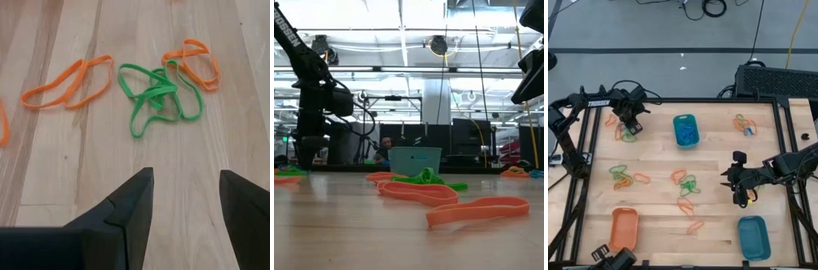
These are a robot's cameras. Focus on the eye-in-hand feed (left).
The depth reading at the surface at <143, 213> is eight centimetres.
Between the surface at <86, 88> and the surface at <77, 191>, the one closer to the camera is the surface at <77, 191>.
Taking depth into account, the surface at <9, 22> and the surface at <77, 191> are twenty-three centimetres apart.
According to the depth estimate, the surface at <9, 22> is thirty-one centimetres from the camera.
